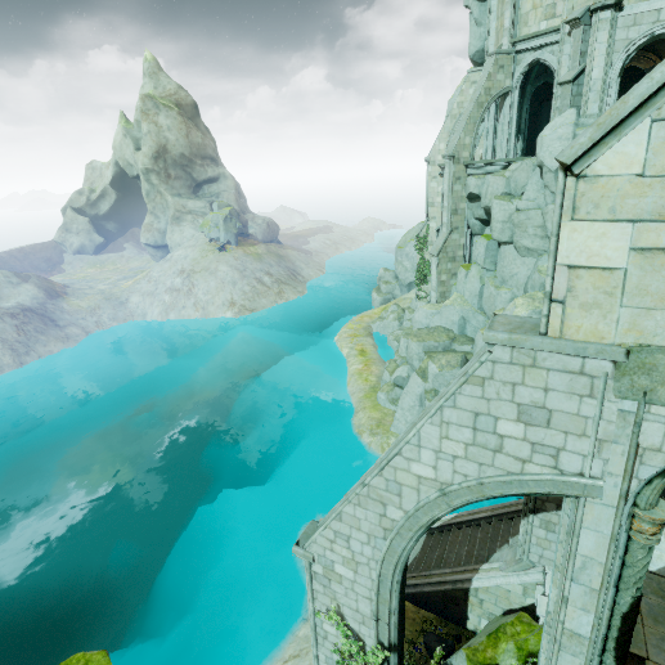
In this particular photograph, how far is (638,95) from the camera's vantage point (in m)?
4.34

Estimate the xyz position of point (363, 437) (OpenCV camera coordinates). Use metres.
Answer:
(1.71, 6.11, 24.82)

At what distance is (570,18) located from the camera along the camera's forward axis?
18878 mm

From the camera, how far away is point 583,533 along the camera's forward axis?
6496 millimetres

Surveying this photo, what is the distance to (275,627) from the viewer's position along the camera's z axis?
607 inches

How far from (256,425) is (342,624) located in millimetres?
22740

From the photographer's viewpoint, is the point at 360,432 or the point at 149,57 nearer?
the point at 360,432

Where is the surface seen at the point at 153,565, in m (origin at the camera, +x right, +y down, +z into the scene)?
(-9.95, 12.76, 23.05)

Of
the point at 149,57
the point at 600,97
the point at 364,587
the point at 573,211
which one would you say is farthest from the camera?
the point at 149,57

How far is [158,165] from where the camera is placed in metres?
56.4

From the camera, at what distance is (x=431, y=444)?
718 cm

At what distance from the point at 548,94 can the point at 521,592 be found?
37.2m

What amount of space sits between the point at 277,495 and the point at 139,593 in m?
8.63

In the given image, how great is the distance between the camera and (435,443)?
7133 millimetres

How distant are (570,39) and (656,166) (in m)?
21.2

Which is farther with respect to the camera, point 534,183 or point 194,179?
point 194,179

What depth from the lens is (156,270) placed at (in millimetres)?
51216

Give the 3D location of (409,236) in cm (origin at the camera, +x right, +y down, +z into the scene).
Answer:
(823, -1062, 4469)

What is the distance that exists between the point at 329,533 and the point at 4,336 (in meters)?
41.1

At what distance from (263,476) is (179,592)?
8381mm

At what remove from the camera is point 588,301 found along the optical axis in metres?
5.36

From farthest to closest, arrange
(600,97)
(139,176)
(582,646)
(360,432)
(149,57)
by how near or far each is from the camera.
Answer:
1. (139,176)
2. (149,57)
3. (360,432)
4. (600,97)
5. (582,646)

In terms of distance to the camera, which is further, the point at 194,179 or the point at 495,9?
the point at 194,179
